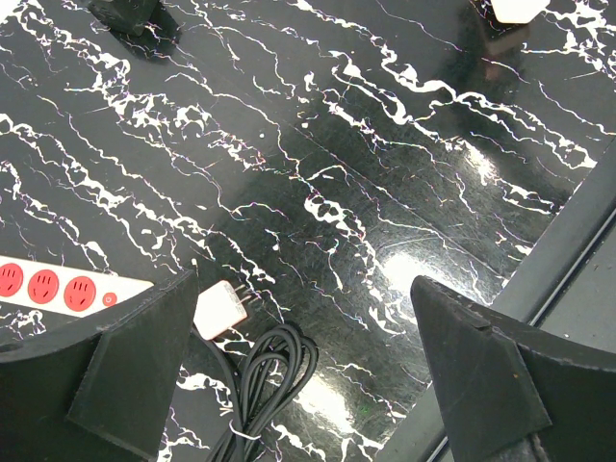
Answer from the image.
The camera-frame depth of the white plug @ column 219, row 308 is 357 mm.
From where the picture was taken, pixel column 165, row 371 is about 117 mm away.
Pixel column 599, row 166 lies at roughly 354 mm from the camera.
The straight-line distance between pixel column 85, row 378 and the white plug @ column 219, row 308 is 288 mm.
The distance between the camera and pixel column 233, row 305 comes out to 358 mm.
